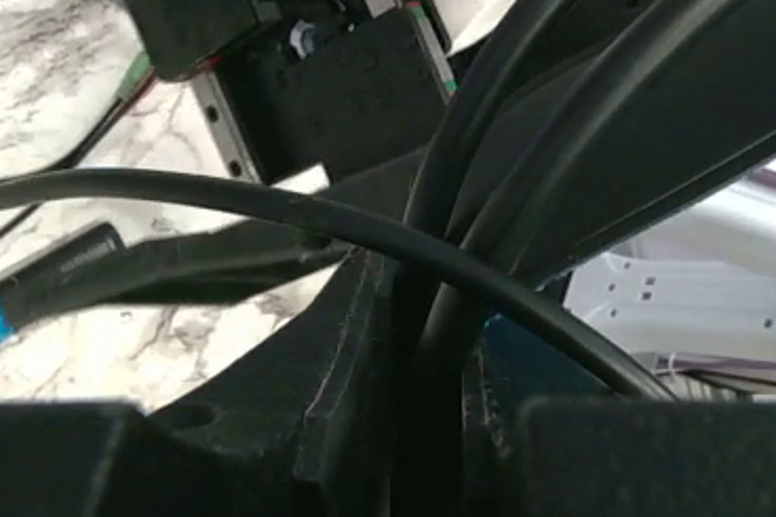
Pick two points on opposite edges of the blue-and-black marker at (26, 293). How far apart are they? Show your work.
Actual size ~ 2.9 cm
Edges: (13, 270), (41, 318)
Size in pixels = sqrt((41 - 13)**2 + (318 - 270)**2) = 56 px
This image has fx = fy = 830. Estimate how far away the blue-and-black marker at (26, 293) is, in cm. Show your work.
Distance = focal length * actual size / size in pixels = 830 * 2.9 / 56 = 43.0 cm
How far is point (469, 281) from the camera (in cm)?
9.9
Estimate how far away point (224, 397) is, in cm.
7.6
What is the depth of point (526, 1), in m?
0.112
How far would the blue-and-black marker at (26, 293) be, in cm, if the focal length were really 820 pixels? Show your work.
Distance = focal length * actual size / size in pixels = 820 * 2.9 / 56 = 42.5 cm
